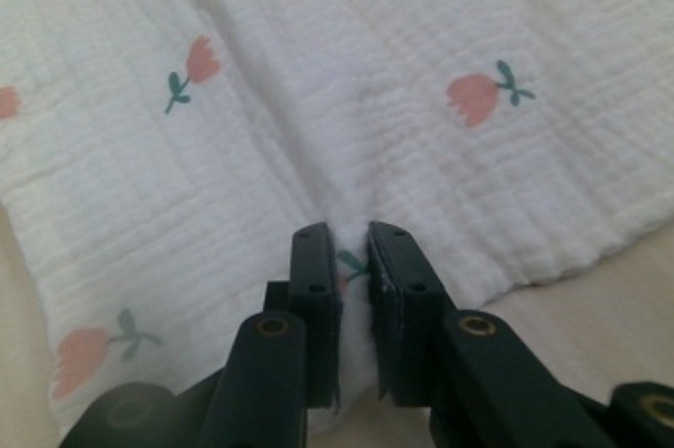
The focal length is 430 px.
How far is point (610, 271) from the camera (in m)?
0.11
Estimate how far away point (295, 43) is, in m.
0.16
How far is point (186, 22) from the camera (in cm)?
17.0
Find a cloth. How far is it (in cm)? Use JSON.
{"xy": [191, 176], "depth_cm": 14.1}
